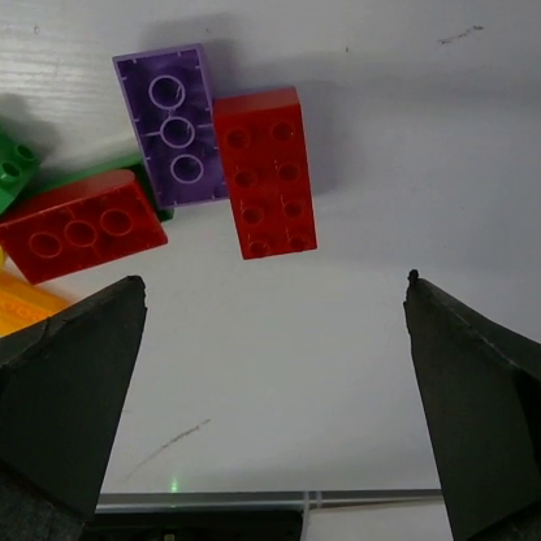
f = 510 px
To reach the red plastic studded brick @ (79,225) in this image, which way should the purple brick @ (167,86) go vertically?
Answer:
Down.
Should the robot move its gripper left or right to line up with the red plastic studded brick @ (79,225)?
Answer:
Left.
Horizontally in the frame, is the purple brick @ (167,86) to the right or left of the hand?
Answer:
Left.
